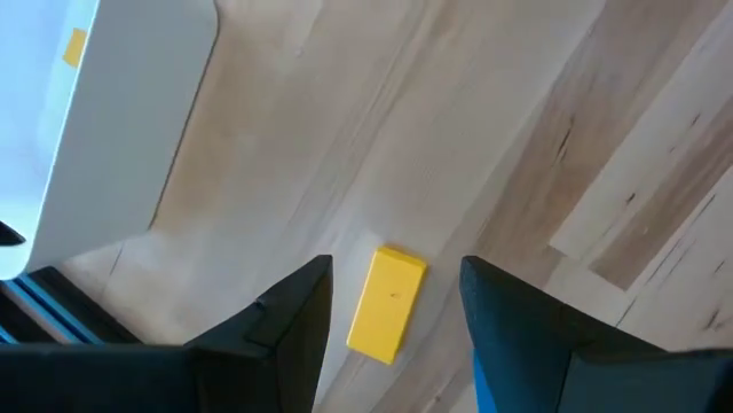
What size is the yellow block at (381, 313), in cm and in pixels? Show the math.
Real span ≈ 6.3 cm
Opposite edges: (368, 355), (402, 253)
Apparent span = √((402 - 368)² + (355 - 253)²) = 108 px
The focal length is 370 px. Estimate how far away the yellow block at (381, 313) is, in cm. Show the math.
Depth = focal length × real span / apparent span = 370 × 6.3 / 108 = 21.6 cm
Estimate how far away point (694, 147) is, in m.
0.174
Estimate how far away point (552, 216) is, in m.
0.194
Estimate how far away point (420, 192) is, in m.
0.212
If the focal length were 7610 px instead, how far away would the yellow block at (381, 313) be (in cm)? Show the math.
Depth = focal length × real span / apparent span = 7610 × 6.3 / 108 = 443.9 cm
